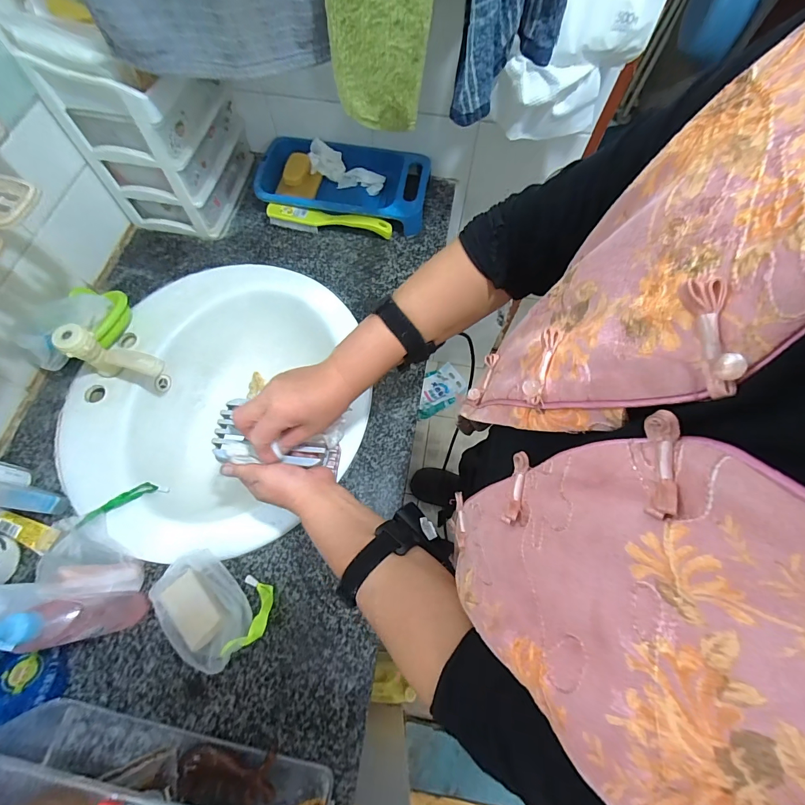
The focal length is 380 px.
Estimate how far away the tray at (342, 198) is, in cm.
74.8
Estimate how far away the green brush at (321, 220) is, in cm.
71.7
